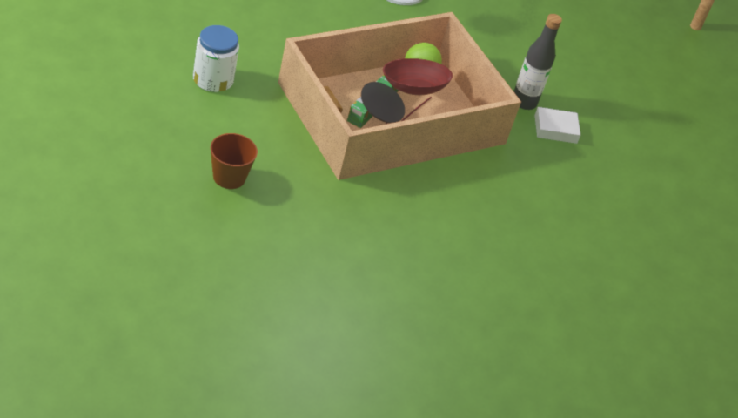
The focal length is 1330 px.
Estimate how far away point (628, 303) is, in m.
2.56
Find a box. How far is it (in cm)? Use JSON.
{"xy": [557, 125], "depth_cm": 285.3}
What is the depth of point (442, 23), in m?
2.90
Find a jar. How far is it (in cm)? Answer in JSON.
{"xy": [216, 58], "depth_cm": 268.5}
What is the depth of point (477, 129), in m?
2.73
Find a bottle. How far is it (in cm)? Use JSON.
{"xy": [538, 65], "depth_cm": 282.3}
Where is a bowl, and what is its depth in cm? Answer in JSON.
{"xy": [417, 76], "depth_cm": 278.6}
